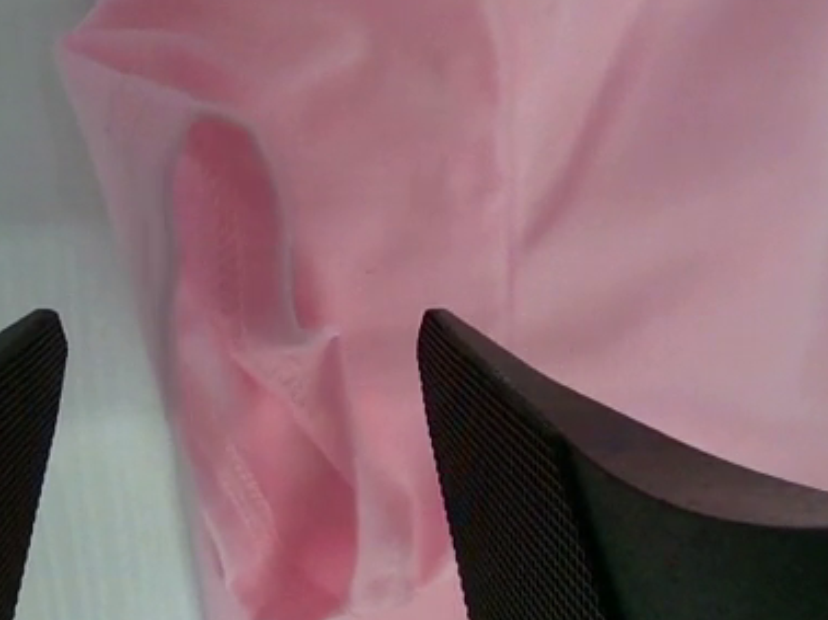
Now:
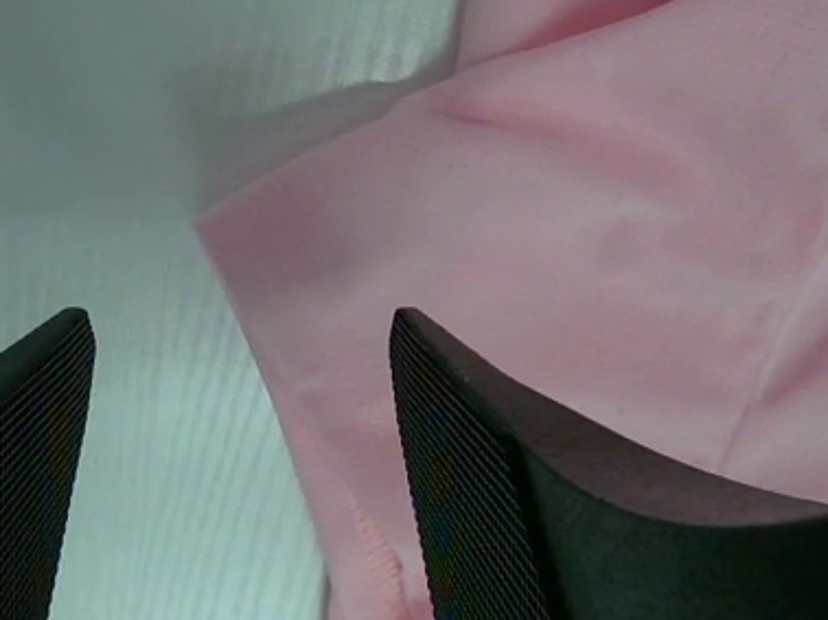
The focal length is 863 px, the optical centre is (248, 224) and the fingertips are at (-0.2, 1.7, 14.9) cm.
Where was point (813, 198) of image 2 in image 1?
[477, 25]
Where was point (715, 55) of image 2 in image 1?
out of view
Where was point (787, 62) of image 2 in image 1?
out of view
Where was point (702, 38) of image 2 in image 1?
out of view
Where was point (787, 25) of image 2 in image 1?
out of view
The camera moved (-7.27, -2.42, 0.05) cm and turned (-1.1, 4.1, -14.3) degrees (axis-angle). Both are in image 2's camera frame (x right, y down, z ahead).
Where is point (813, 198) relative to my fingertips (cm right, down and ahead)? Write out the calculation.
In image 1: (477, 25)
Lens distortion: small
Without the rotation = (477, 25) rotated by (1.1, -4.1, 14.3) degrees = (457, 66)
Parallax in x = 457 - 813 = -356 px
Pixels from centre = 457 - 248 = 209 px
Depth = (focal length · move right - pixels from centre · move ahead) / parallax = (863 · (-7.27) - 209 · 0.05) / (-356) = (-6274.01 - 10.45) / (-356) = -6284.46 / (-356) = 17.7 cm
Right of the camera ≈ 11.8 cm
Down from the camera ≈ -0.5 cm
Offset = (right, down, depth) - fingertips = (11.8, -0.5, 17.7) - (-0.2, 1.7, 14.9) = (12.0, -2.2, 2.8) cm
Between the fingers? no
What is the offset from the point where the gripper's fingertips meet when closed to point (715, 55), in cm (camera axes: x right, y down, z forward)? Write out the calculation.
In image 1: out of view, so can't triangulate
Depth by eye ≈ 16.4 cm
Right of the camera = (x - centre x) · depth / focal length = (715 - 248) · 16.4 / 863 = 8.9 cm
Down from the camera = (y - centre y) · depth / focal length = (55 - 224) · 16.4 / 863 = -3.2 cm
Offset = (right, down, depth) - fingertips = (8.9, -3.2, 16.4) - (-0.2, 1.7, 14.9) = (9.1, -4.9, 1.5) cm
Between the fingers? no
